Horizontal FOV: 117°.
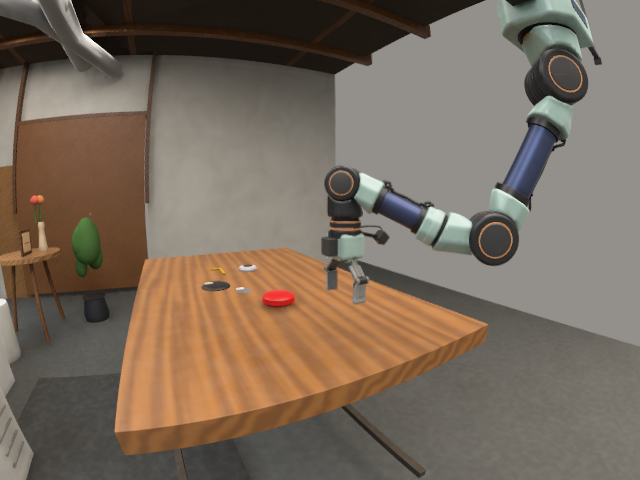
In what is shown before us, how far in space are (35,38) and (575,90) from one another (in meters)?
4.175

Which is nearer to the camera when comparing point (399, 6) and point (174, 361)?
point (174, 361)

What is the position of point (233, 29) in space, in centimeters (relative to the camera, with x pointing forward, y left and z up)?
(287.7, 97.0, 236.0)

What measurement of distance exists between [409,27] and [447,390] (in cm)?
332.9

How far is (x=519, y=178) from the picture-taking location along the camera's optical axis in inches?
19.12

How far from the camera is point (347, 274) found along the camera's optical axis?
1204mm

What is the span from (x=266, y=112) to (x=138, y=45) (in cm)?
198.4

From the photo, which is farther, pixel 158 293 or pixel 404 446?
pixel 404 446

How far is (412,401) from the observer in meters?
1.562

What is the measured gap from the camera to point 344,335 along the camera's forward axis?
0.672 meters

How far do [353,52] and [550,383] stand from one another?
413.7cm

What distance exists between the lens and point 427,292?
3.536 metres

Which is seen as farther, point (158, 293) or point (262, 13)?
point (262, 13)

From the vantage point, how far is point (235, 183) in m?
3.991

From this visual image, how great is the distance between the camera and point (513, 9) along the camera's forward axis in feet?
1.357

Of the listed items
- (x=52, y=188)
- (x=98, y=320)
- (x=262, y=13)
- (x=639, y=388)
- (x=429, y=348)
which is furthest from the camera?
(x=52, y=188)

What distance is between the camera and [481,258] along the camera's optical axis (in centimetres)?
51.3

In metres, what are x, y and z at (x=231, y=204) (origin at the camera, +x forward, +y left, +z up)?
(4.004, 1.166, 0.468)

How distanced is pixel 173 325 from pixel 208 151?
11.548 ft

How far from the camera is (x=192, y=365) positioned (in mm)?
521

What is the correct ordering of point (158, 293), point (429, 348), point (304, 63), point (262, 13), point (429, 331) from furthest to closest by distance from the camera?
point (304, 63) → point (262, 13) → point (158, 293) → point (429, 331) → point (429, 348)

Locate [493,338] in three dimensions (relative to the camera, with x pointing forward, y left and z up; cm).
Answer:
(223.3, -143.4, -81.4)

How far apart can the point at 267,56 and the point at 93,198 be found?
289.4cm
